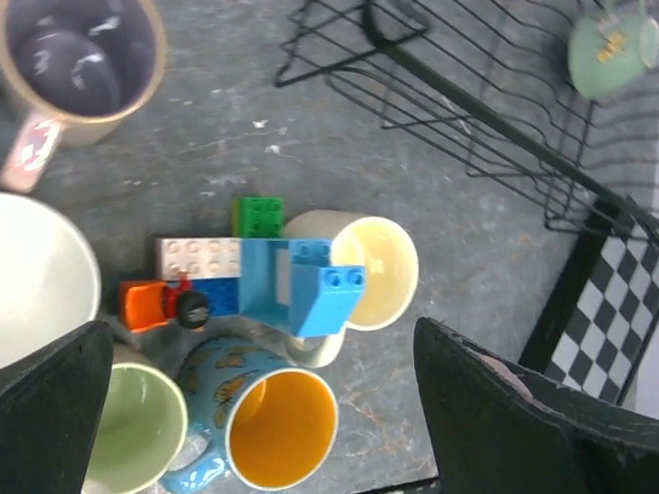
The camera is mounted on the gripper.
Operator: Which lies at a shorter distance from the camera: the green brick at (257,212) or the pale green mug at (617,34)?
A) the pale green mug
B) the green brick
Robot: B)
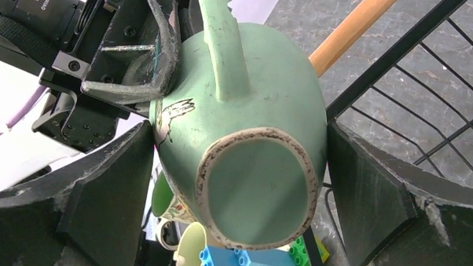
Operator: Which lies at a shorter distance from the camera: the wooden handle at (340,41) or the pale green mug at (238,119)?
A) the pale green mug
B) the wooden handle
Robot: A)
